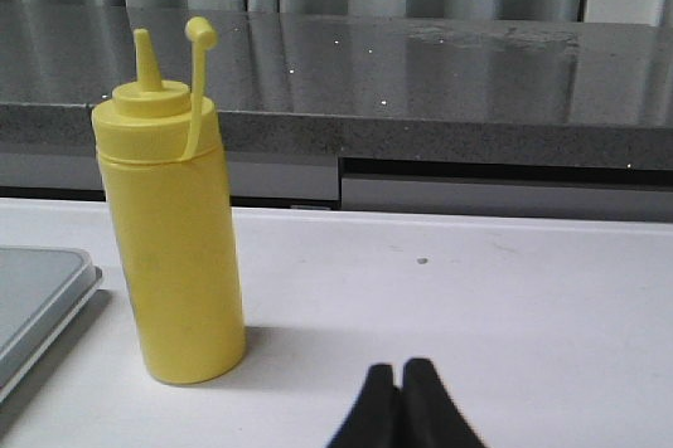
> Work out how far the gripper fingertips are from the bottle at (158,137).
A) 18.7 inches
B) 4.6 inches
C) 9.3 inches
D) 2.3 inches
C
